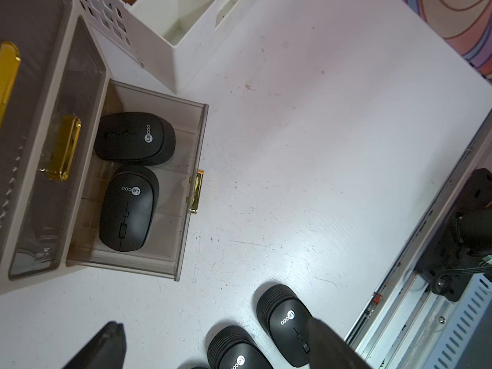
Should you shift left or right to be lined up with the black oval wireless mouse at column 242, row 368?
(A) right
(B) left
A
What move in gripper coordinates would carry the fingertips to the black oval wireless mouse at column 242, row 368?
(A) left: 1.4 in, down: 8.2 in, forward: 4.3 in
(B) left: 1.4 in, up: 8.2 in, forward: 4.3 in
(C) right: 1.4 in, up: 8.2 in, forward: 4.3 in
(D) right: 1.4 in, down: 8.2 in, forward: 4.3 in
D
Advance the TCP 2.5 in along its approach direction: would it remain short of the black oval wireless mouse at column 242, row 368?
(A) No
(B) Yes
B
